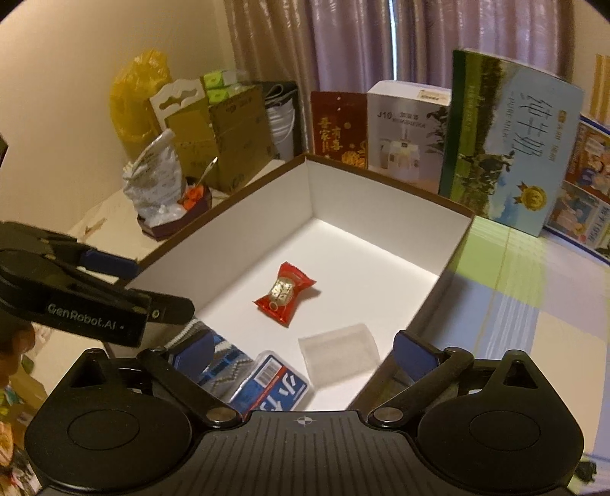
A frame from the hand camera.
How far away from the viewer does pixel (253, 119) sit? Use mm. A rough figure will do.
=> 1143 millimeters
How far away from the viewer does pixel (488, 355) sit? Use mm. A rough figure will do.
=> 264 millimeters
How far away from the viewer does pixel (483, 218) sit? Use mm. A rough figure will do.
=> 416 millimeters
